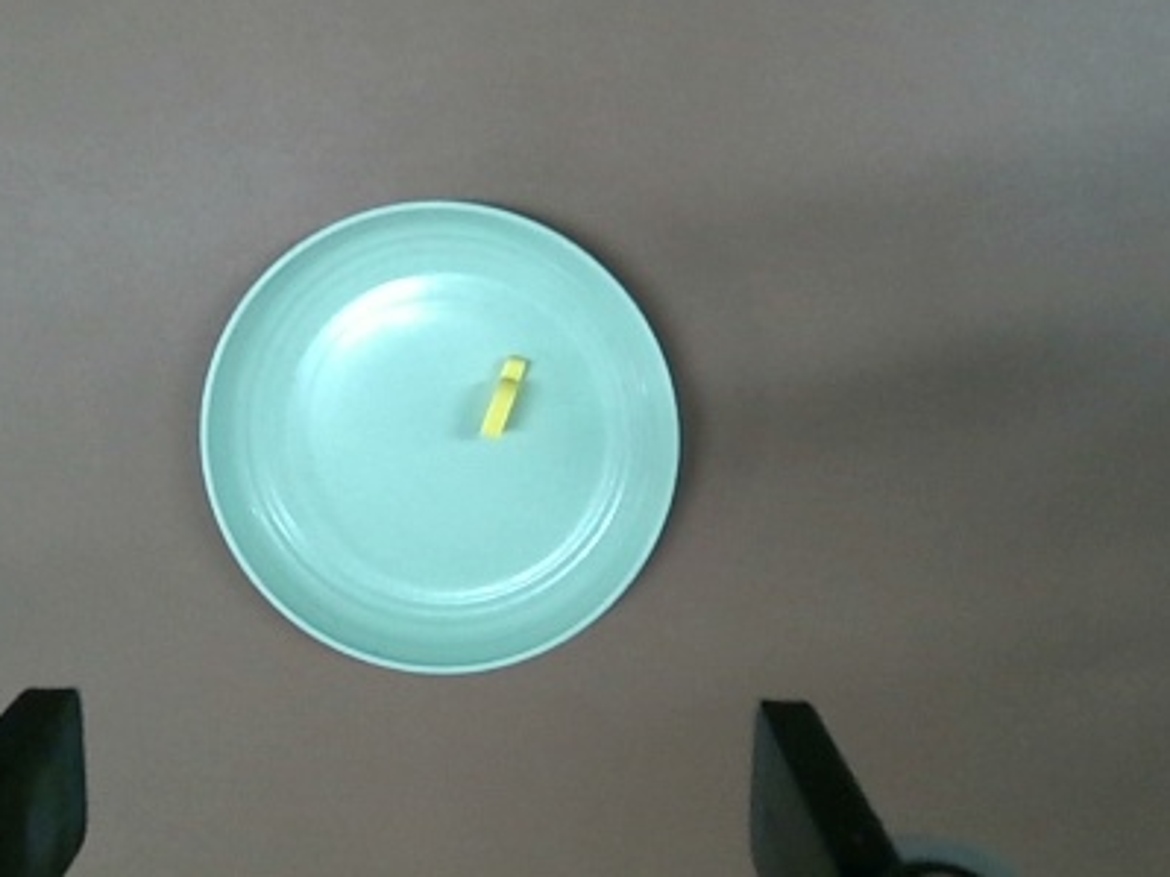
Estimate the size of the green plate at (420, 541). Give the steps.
Real size ≈ 19.9 cm
Edges: (203, 437), (678, 437)
Apparent size = 678 − 203 = 475 px
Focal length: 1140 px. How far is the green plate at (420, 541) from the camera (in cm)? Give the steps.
Depth = focal length × real size ÷ apparent size = 1140 × 19.9 ÷ 475 = 47.8 cm
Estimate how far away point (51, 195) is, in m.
0.495
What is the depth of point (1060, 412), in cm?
48.4
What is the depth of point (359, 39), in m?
0.483
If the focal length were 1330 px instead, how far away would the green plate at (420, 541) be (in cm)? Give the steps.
Depth = focal length × real size ÷ apparent size = 1330 × 19.9 ÷ 475 = 55.7 cm
